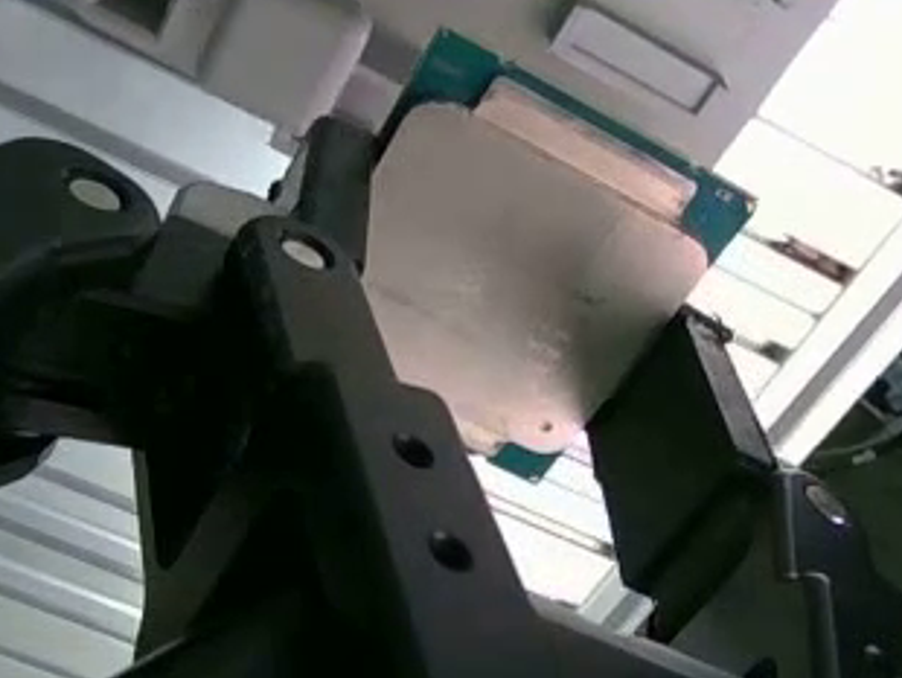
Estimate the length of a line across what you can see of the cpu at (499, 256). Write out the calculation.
Actual span ~ 4.1 cm
Endpoints: (371, 180), (646, 343)
Span in pixels = sqrt((646 - 371)**2 + (343 - 180)**2) = 320 px
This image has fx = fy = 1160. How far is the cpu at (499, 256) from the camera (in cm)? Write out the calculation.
Depth = focal length * actual span / span in pixels = 1160 * 4.1 / 320 = 14.9 cm
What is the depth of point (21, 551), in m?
0.514
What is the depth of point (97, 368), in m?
0.103
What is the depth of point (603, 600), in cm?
51.5
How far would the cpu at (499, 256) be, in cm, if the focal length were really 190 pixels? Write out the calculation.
Depth = focal length * actual span / span in pixels = 190 * 4.1 / 320 = 2.4 cm
